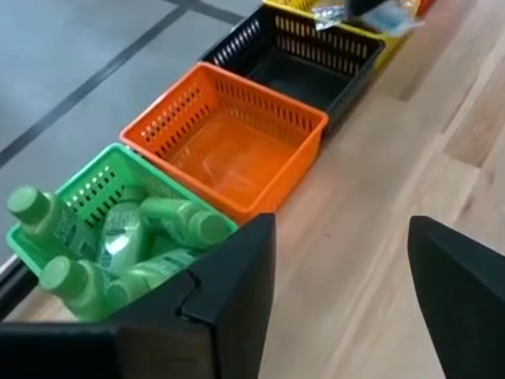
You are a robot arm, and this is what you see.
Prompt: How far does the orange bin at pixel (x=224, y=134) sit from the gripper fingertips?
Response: 34.9 centimetres

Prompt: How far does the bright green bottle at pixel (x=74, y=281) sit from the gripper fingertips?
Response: 21.8 centimetres

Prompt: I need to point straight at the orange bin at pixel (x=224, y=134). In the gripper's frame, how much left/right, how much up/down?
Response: left 9.1 centimetres, then down 6.5 centimetres

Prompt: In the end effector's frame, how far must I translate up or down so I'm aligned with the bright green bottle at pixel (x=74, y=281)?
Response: down 9.9 centimetres

